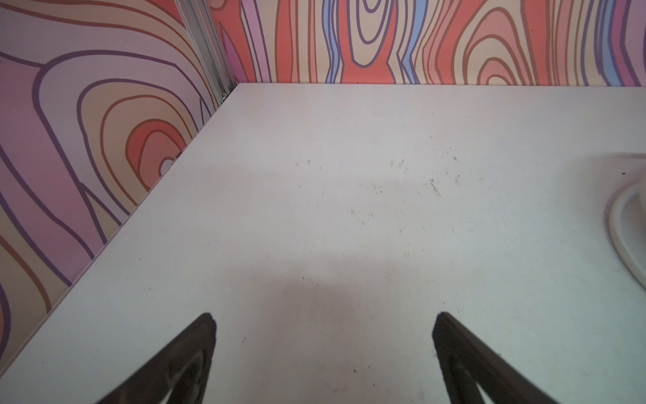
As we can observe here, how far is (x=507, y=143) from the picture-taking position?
25.9 cm

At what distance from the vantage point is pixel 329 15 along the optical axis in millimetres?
351

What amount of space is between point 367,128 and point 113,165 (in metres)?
0.321

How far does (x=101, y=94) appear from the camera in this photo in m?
0.259

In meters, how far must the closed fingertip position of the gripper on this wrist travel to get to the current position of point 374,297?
0.086

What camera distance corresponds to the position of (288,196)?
23.6 cm

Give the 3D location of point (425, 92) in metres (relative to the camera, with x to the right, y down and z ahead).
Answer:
(0.152, -0.149, 0.341)

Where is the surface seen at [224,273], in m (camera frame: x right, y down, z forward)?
(-0.084, 0.059, 0.190)

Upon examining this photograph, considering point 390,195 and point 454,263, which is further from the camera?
point 390,195

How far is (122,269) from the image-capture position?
7.88 inches

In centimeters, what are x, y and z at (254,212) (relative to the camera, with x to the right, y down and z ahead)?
(-7.0, 1.4, 22.7)

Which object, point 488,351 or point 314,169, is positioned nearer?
point 488,351

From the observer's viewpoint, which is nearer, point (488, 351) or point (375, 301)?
point (488, 351)

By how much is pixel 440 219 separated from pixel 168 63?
0.419 m

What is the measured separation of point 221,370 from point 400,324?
4.86 inches

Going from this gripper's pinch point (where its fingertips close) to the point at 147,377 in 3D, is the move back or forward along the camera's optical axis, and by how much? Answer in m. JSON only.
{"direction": "back", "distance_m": 0.028}

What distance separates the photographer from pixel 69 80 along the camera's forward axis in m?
0.231

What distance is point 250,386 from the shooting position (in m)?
0.142

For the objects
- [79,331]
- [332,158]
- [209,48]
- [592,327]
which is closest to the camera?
[592,327]

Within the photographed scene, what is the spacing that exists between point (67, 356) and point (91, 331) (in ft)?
0.054

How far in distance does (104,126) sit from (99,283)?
6.96 inches

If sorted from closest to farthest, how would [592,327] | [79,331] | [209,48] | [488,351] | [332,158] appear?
[488,351] → [592,327] → [79,331] → [332,158] → [209,48]

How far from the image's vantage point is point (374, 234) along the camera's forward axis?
20.1cm

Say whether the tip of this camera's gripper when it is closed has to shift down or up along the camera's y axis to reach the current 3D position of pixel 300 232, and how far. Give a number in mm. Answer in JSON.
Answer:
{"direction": "up", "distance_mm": 22}

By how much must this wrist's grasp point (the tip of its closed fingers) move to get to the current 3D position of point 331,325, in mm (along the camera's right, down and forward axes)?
(6, 33, 66)

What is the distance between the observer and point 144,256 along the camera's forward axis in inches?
8.12

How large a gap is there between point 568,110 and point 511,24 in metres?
0.139
